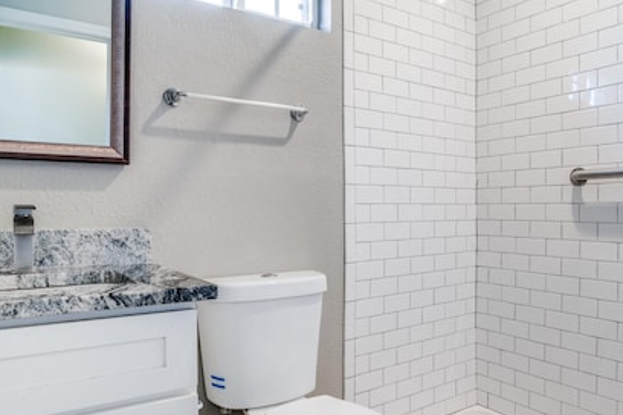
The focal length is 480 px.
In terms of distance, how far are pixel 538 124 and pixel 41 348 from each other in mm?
2003

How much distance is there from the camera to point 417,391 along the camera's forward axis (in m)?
2.14

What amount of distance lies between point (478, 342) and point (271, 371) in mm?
1263

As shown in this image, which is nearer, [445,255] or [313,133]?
[313,133]

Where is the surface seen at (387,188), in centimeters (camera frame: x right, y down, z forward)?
(33, -8, 205)

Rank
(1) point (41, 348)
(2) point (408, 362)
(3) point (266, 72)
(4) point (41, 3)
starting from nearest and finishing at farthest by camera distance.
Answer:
(1) point (41, 348) < (4) point (41, 3) < (3) point (266, 72) < (2) point (408, 362)

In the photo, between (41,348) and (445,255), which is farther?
(445,255)

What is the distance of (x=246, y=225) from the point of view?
173 centimetres

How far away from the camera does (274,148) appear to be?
1793 millimetres

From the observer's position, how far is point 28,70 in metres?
1.42

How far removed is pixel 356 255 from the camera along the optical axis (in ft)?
6.44

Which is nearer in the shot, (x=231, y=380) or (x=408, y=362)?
(x=231, y=380)

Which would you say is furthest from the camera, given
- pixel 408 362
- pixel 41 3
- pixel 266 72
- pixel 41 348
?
pixel 408 362

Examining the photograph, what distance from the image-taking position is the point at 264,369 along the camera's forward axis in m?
1.53

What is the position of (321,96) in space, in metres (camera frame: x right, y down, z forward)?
(0.04, -0.43, 1.89)

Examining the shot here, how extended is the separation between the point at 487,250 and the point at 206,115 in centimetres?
147

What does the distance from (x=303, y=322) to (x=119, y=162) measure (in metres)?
0.76

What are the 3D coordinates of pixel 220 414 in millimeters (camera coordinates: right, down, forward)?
(-305, 707, 1650)

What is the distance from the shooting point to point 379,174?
203 centimetres

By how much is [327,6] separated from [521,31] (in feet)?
3.05

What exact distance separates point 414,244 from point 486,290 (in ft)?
1.66

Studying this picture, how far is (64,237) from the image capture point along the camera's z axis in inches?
56.6

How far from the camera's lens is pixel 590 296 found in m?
1.90
